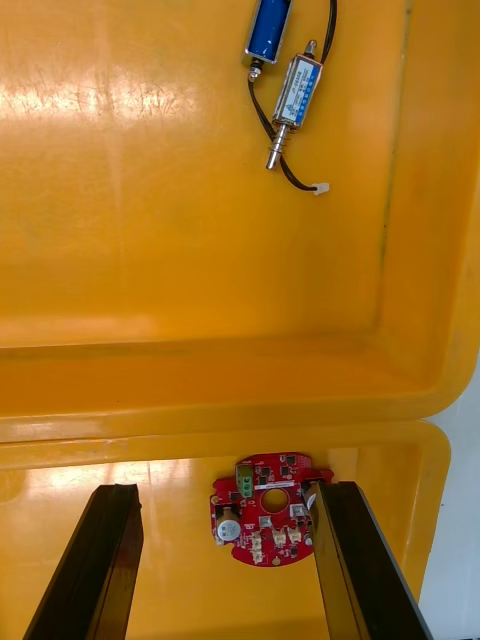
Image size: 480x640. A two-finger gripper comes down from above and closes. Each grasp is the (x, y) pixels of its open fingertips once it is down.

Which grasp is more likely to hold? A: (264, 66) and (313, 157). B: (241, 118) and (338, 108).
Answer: B

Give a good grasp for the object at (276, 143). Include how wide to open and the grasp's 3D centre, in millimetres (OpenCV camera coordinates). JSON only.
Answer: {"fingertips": [[246, 125], [335, 103]], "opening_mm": 47, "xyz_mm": [31, -100, 200]}

